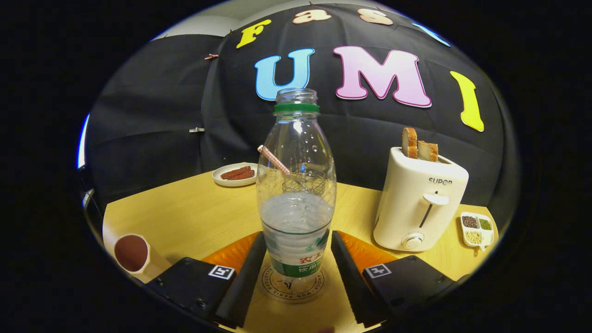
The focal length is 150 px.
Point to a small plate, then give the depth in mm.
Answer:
[233, 175], 532 mm

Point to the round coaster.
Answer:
(292, 283)

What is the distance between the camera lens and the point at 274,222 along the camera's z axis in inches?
4.03

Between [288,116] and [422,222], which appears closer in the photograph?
[288,116]

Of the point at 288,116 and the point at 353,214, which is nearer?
the point at 288,116

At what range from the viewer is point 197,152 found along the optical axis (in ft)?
2.908

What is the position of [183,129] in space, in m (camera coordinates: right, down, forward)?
(-0.795, -0.333, 0.763)

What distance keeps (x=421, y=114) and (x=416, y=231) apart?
0.422 meters

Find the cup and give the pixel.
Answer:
(133,255)

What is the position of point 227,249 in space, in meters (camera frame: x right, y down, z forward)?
(-0.061, 0.073, 0.101)

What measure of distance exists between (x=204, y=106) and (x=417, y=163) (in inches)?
46.90

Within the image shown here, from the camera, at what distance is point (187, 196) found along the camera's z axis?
0.387m

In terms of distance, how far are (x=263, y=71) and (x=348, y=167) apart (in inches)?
26.08

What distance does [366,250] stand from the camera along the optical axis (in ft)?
0.329

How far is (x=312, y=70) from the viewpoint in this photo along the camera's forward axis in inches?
18.28

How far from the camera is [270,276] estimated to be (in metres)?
0.147

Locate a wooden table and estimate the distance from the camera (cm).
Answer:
[195, 207], 33.2 cm

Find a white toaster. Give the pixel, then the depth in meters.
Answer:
(418, 203), 0.138 meters

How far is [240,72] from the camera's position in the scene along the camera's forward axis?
654 mm

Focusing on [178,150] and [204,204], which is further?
[178,150]

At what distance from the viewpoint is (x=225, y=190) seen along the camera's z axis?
0.449 m

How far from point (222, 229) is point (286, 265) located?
0.207 metres
